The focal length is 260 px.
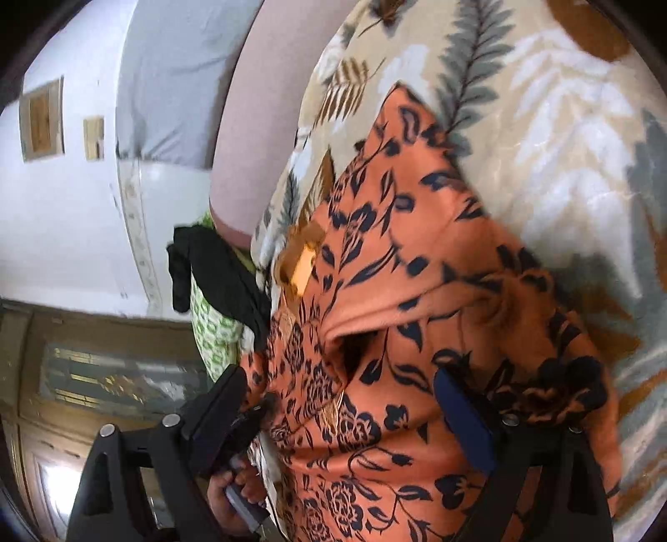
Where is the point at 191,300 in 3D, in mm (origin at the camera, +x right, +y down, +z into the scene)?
(-441, 21, 681)

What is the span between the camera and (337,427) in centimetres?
21.9

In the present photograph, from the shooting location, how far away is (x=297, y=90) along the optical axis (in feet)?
1.060

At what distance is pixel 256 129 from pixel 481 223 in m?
0.459

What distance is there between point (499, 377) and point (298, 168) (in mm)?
400

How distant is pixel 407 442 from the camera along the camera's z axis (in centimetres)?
11.5

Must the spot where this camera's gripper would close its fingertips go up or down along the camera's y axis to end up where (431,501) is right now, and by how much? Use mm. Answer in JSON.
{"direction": "down", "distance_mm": 84}

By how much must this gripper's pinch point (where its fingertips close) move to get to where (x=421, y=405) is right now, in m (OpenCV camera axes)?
(0.047, 0.028, 0.005)

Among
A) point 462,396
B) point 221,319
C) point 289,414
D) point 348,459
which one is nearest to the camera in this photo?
point 462,396

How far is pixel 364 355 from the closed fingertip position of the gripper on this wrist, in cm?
6.8

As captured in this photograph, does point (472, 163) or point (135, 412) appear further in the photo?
point (135, 412)

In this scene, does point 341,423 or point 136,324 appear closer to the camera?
point 341,423

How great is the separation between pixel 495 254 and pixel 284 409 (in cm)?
36.9

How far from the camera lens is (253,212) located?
537 millimetres

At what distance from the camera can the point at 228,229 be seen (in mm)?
595

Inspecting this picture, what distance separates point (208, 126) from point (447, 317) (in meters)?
0.638

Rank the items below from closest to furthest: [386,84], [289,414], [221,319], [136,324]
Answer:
[386,84]
[289,414]
[221,319]
[136,324]

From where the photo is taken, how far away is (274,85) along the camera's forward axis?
1.061 ft

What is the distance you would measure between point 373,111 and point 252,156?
1.033 feet

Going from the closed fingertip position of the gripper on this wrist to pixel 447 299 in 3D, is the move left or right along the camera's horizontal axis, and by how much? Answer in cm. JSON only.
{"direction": "right", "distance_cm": 4.9}

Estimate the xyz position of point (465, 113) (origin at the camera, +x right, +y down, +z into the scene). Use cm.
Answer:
(7.9, -11.1, 11.5)

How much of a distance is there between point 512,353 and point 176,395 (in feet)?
4.735

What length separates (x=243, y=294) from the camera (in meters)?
0.565

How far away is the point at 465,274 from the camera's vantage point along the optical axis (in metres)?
0.103

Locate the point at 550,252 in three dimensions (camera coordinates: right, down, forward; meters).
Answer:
(0.087, -0.017, 0.078)

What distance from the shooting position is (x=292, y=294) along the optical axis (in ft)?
1.194
